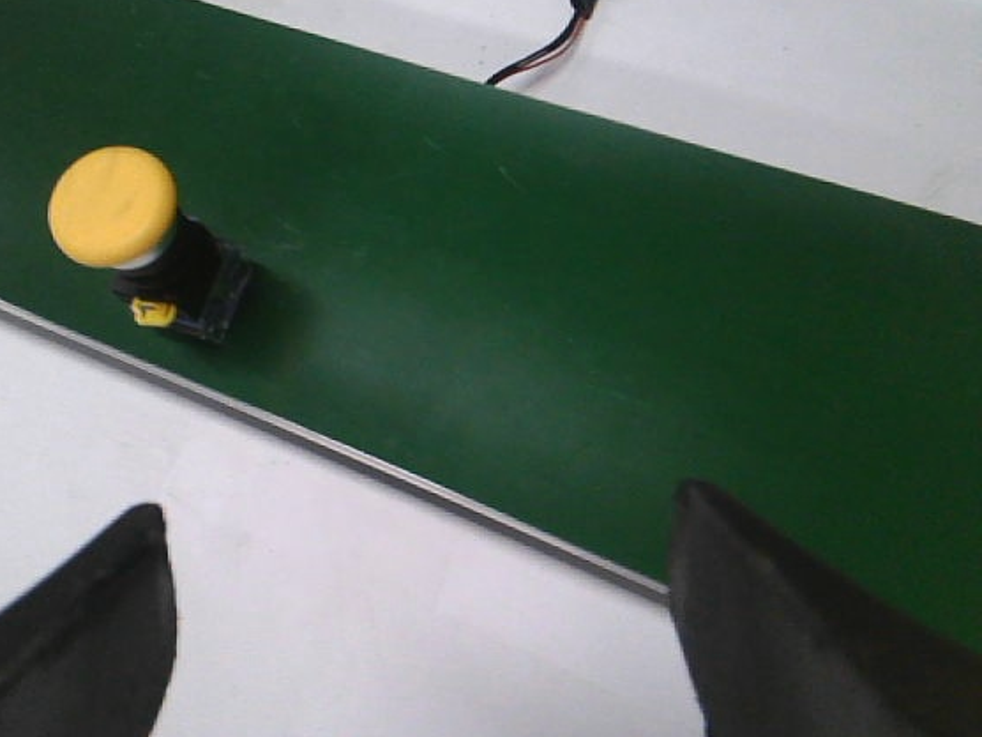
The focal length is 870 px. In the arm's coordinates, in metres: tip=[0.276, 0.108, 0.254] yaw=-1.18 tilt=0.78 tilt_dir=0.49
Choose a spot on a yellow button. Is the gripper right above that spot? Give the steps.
Yellow button: at (112, 209)
Going straight down, the gripper lands at: (494, 658)
Offset right in the picture: about -0.100 m
Offset up in the picture: about 0.116 m
Picture right, in the arm's axes = (cos(yaw), sin(yaw)) = (cos(-1.18), sin(-1.18)) = (0.381, -0.925)
Picture up, in the arm's axes = (-sin(yaw), cos(yaw)) = (0.925, 0.381)
Move = offset right * picture right + offset up * picture up = -0.100 * (0.381, -0.925) + 0.116 * (0.925, 0.381) = (0.069, 0.137) m
Goal = tip + move = (0.276, 0.108) + (0.069, 0.137) = (0.345, 0.245) m
Length of the move = sqrt(0.069^2 + 0.137^2) = 0.153 m
Lined up (within 0.02 m)? 0.153 >= 0.02, so no
